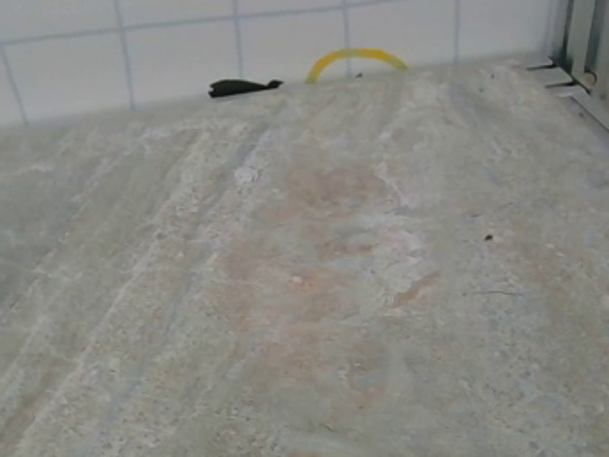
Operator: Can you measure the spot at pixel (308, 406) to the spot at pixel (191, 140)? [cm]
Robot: 20.8
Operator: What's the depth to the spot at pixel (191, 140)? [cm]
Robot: 40.3
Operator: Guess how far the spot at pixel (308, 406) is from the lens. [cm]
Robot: 24.0
